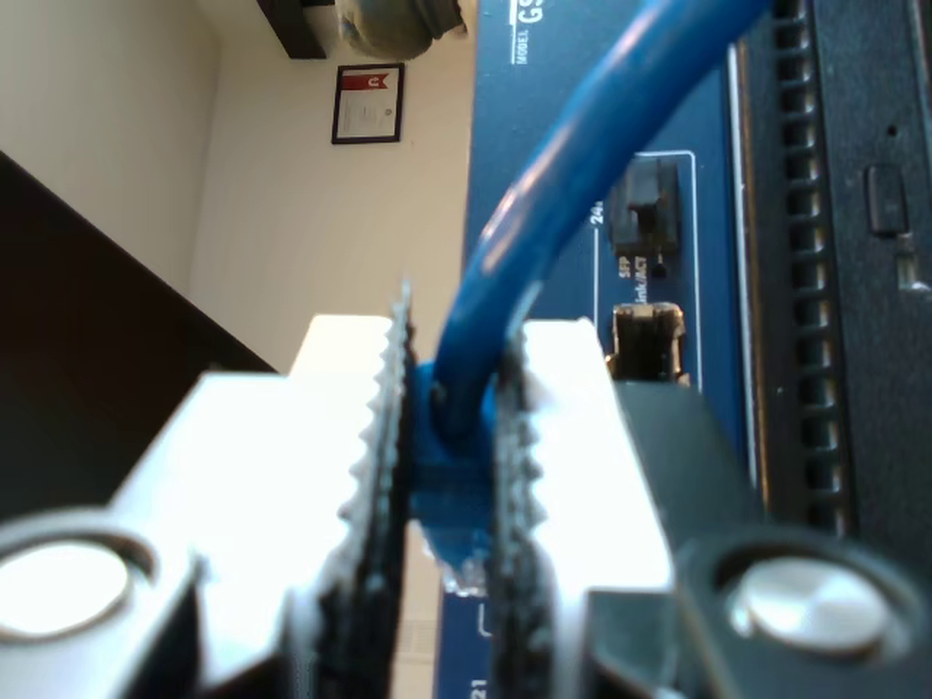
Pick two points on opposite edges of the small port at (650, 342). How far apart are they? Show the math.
Actual size ≈ 1.2 cm
Edges: (613, 342), (682, 342)
Size in pixels = 682 - 613 = 69 px
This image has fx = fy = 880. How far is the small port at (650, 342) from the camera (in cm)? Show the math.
Depth = focal length × actual size / size in pixels = 880 × 1.2 / 69 = 15.3 cm
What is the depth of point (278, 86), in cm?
512.8
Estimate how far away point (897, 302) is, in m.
0.141
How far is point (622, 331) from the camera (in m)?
0.161
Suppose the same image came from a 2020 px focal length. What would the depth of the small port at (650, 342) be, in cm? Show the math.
Depth = focal length × actual size / size in pixels = 2020 × 1.2 / 69 = 35.1 cm
